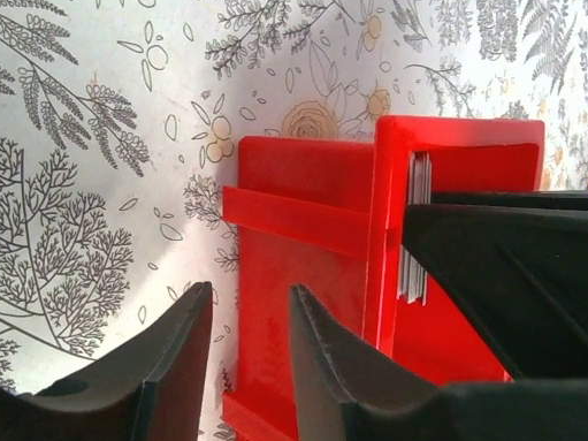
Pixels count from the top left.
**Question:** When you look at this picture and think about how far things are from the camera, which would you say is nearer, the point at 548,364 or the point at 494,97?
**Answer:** point at 548,364

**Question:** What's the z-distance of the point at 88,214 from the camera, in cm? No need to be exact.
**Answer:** 16

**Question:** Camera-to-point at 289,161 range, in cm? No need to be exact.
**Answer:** 18

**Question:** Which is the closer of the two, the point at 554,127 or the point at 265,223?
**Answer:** point at 265,223

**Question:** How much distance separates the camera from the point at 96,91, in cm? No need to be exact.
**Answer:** 15

